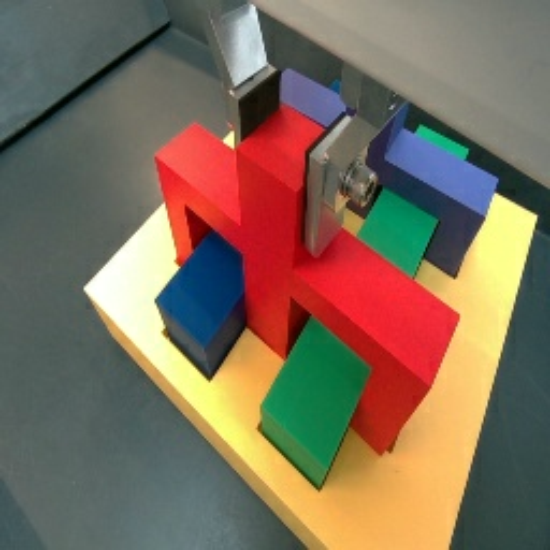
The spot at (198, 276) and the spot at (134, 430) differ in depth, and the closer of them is the spot at (198, 276).
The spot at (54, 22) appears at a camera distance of 37.6 cm.
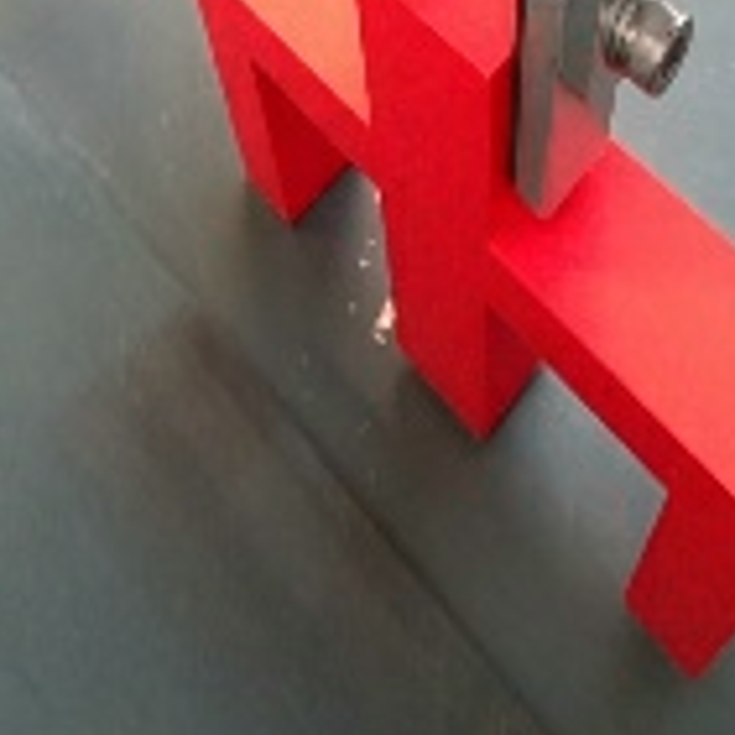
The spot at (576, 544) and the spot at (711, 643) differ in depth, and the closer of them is the spot at (711, 643).
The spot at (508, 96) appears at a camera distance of 13.2 cm.
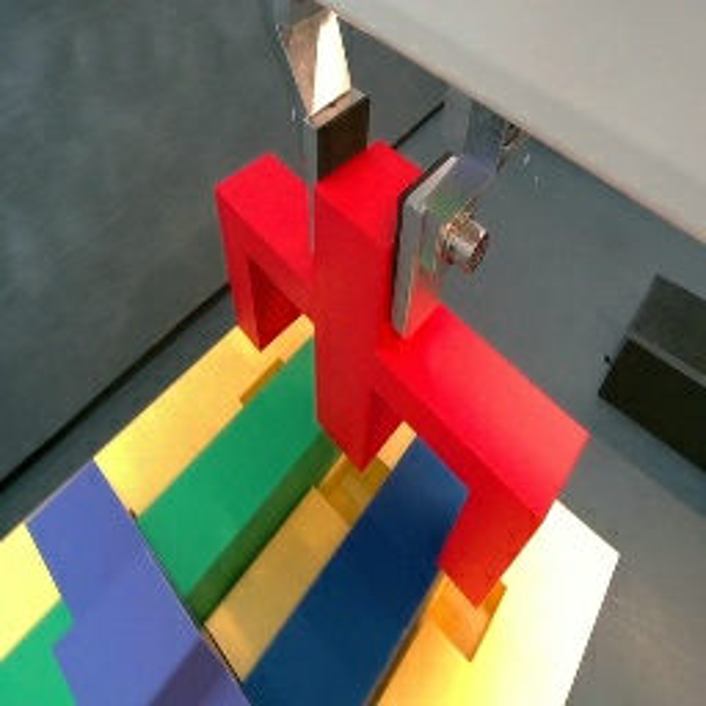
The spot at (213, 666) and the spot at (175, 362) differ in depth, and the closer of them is the spot at (213, 666).
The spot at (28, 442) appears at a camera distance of 28.9 cm.
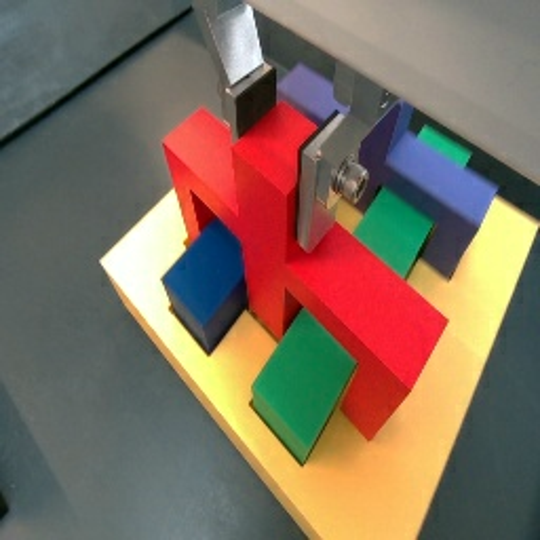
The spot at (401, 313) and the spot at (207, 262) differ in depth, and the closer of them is the spot at (401, 313).
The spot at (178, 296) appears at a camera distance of 18.9 cm.
